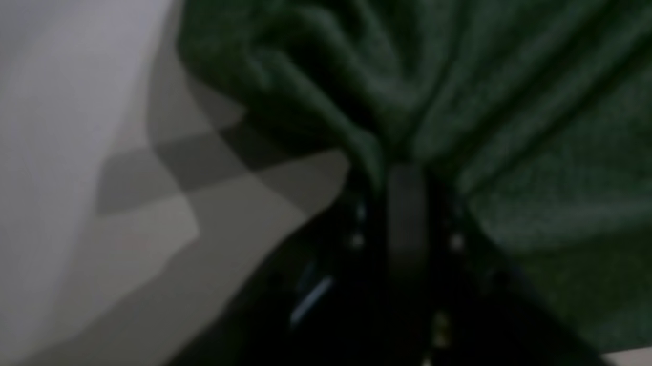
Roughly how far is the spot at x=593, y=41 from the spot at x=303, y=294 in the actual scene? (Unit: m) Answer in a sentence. That's roughly 0.112 m.
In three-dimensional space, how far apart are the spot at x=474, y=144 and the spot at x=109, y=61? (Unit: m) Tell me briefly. Somewhere around 0.089 m.
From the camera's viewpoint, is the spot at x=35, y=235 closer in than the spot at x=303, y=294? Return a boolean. false
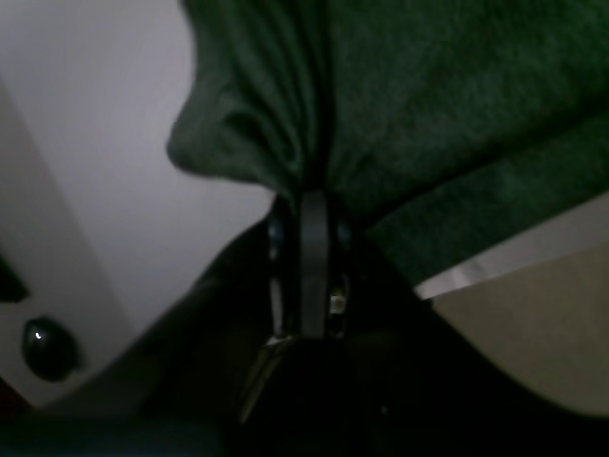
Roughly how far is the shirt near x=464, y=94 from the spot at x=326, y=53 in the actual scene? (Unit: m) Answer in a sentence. That's roughly 0.058 m.
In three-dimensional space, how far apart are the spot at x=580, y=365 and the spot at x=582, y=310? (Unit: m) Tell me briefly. Somewhere around 0.201 m.
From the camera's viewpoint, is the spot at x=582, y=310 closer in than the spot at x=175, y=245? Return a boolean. false
